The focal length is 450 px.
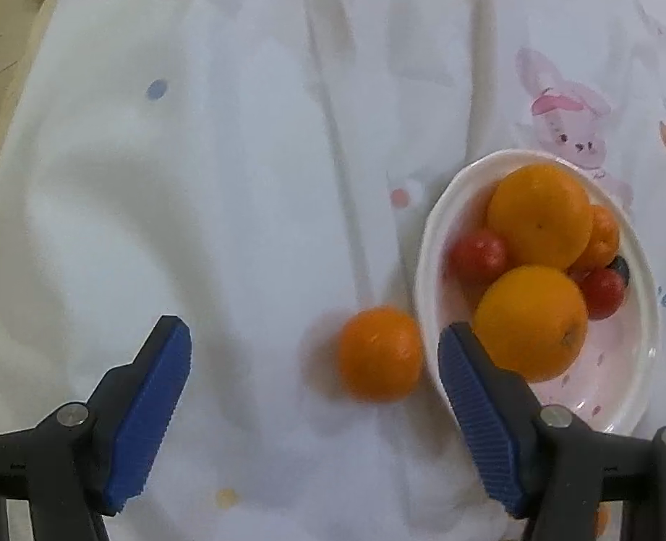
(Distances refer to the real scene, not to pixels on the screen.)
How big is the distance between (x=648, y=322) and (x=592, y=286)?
6.7 cm

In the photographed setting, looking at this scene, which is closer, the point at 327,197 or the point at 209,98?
the point at 209,98

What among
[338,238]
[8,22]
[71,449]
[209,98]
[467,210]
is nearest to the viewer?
[71,449]

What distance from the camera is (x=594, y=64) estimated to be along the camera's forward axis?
12.25 inches

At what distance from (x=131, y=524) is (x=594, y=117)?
0.39m

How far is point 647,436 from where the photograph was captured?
24.8 cm

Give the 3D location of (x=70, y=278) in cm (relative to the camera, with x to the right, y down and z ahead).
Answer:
(-10.8, 0.6, 16.2)

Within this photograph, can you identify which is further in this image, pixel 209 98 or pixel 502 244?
pixel 502 244

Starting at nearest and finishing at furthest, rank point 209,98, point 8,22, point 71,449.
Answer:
point 71,449 → point 209,98 → point 8,22

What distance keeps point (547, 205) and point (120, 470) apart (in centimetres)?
22.4

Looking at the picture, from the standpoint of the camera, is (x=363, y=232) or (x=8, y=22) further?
(x=8, y=22)

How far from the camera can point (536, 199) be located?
21.9 cm

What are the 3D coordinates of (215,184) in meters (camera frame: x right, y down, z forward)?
(-0.050, -0.036, 0.182)

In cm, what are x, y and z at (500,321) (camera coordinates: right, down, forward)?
(8.1, 2.6, 20.5)

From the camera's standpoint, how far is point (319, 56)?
0.23 meters

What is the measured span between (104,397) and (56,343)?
100 millimetres

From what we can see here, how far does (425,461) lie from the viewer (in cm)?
21.0

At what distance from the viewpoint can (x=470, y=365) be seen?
0.10 meters

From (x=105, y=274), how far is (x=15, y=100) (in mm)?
135

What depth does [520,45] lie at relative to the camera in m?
0.29

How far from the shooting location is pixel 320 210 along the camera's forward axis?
21.4cm

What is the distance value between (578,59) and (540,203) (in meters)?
0.19

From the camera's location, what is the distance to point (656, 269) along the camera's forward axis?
0.28 metres
